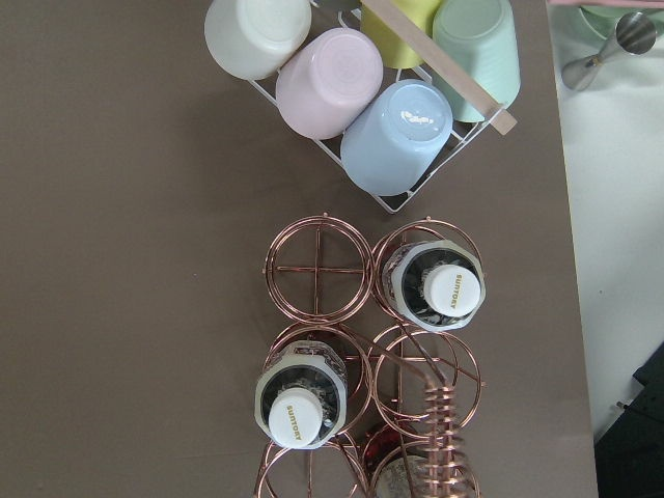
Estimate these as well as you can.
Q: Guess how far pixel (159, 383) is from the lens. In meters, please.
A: Pixel (159, 383) sits about 0.484 m away.
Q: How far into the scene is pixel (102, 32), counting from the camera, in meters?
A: Pixel (102, 32) sits about 0.489 m away.
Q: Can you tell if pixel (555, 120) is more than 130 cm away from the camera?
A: no
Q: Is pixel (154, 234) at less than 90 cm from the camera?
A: yes
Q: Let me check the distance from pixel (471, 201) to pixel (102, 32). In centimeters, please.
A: ~41.8 cm
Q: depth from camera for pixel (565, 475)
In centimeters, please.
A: Close to 50.4 cm.
